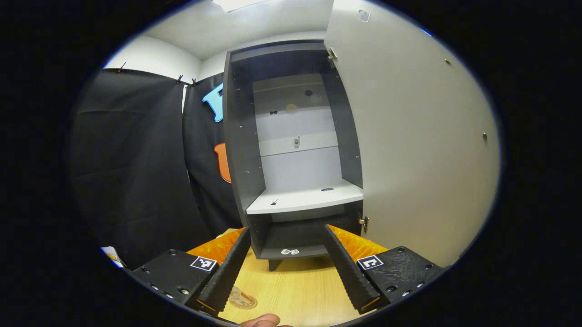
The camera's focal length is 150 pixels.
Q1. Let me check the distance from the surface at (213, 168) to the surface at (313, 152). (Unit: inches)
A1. 24.2 in

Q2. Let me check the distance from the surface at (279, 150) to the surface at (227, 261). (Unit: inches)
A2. 21.9 in

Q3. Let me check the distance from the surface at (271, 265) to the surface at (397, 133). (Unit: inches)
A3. 23.0 in

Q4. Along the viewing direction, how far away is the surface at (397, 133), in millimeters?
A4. 192 mm

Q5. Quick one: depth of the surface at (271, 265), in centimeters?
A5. 40.7 cm

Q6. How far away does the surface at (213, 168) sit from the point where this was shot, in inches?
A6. 31.9 in

